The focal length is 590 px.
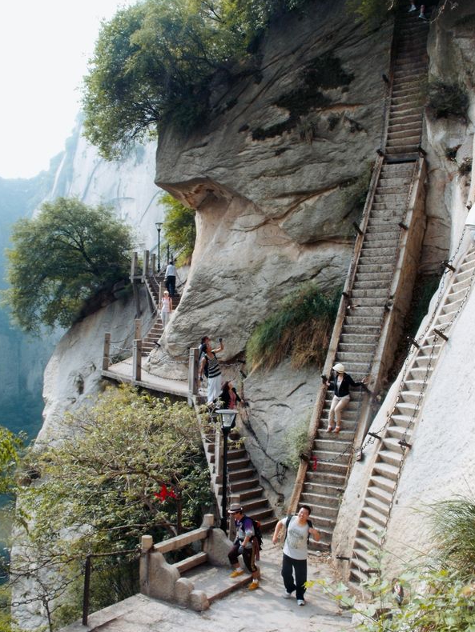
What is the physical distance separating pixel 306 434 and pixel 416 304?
385cm

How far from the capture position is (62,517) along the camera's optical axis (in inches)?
469

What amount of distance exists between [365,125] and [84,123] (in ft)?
32.2

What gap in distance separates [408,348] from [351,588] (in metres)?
5.61

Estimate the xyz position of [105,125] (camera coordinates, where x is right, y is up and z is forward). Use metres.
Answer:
(-4.43, 6.41, 19.60)

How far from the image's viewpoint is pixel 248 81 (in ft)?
58.9

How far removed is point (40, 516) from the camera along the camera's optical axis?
11.8 metres

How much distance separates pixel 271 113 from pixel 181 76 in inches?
140

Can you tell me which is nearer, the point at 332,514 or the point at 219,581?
the point at 219,581

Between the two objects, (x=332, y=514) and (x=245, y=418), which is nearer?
(x=332, y=514)

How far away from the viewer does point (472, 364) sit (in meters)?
6.59

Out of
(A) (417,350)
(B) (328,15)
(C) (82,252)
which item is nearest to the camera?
(A) (417,350)

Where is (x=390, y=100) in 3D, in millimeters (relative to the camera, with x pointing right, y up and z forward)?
(3992, 5634, 15219)

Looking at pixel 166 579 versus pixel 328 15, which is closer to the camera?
pixel 166 579

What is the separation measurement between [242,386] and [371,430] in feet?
17.6

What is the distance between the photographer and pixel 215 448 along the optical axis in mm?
13085

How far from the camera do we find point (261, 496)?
42.6ft

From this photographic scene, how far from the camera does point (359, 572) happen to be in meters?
8.25

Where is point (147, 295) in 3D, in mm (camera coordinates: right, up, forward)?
(-3937, 898, 25753)

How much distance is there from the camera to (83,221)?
2749 cm

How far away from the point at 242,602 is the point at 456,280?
620 centimetres

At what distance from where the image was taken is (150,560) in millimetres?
8517

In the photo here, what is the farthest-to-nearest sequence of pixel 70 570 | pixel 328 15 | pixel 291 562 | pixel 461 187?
pixel 328 15 > pixel 70 570 > pixel 461 187 > pixel 291 562
